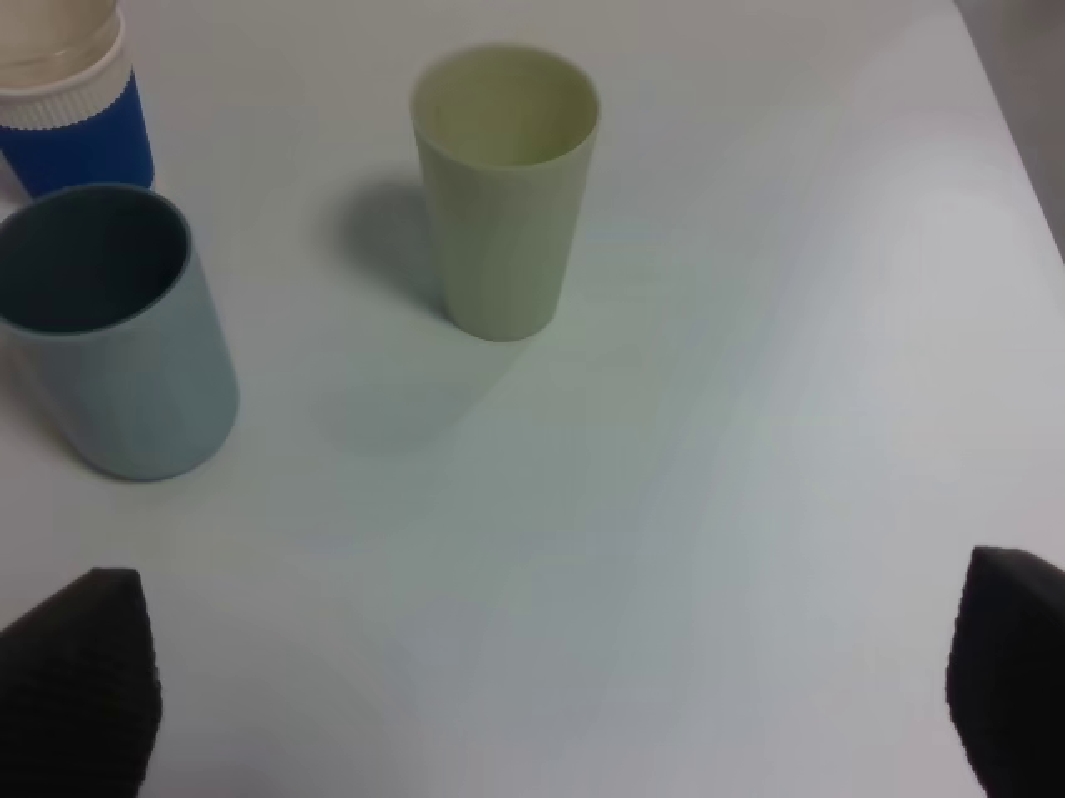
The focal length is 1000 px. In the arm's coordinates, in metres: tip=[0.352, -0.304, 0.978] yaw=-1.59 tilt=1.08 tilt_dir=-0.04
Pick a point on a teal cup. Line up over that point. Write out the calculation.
Teal cup: at (115, 334)
Where the gripper would land: below the image
Error right in the image: about -0.130 m
Error up in the image: about 0.168 m
Image right, in the arm's axes = (cos(yaw), sin(yaw)) = (cos(-1.59), sin(-1.59)) = (-0.019, -1.000)
Image up, in the arm's axes = (-sin(yaw), cos(yaw)) = (1.000, -0.019)
Move = error right * image right + error up * image up = -0.130 * (-0.019, -1.000) + 0.168 * (1.000, -0.019) = (0.170, 0.127) m
New position = tip + move = (0.352, -0.304) + (0.170, 0.127) = (0.522, -0.177) m
Length of the move = sqrt(0.170^2 + 0.127^2) = 0.212 m
Lined up to begin with (within 0.02 m)? 0.212 >= 0.02, so no
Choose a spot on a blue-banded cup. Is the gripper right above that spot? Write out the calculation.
Blue-banded cup: at (70, 108)
Where the gripper would land: below the image
Error right in the image: about -0.187 m
Error up in the image: about 0.308 m
Image right, in the arm's axes = (cos(yaw), sin(yaw)) = (cos(-1.59), sin(-1.59)) = (-0.019, -1.000)
Image up, in the arm's axes = (-sin(yaw), cos(yaw)) = (1.000, -0.019)
Move = error right * image right + error up * image up = -0.187 * (-0.019, -1.000) + 0.308 * (1.000, -0.019) = (0.312, 0.181) m
New position = tip + move = (0.352, -0.304) + (0.312, 0.181) = (0.664, -0.123) m
Length of the move = sqrt(0.312^2 + 0.181^2) = 0.361 m
Lined up (within 0.02 m)? 0.361 >= 0.02, so no
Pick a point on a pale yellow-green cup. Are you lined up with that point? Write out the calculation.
Pale yellow-green cup: at (505, 192)
Where the gripper would land: below the image
Error right in the image: about -0.008 m
Error up in the image: about 0.235 m
Image right, in the arm's axes = (cos(yaw), sin(yaw)) = (cos(-1.59), sin(-1.59)) = (-0.019, -1.000)
Image up, in the arm's axes = (-sin(yaw), cos(yaw)) = (1.000, -0.019)
Move = error right * image right + error up * image up = -0.008 * (-0.019, -1.000) + 0.235 * (1.000, -0.019) = (0.235, 0.004) m
New position = tip + move = (0.352, -0.304) + (0.235, 0.004) = (0.587, -0.300) m
Length of the move = sqrt(0.235^2 + 0.004^2) = 0.235 m
Lined up (within 0.02 m)? 0.235 >= 0.02, so no
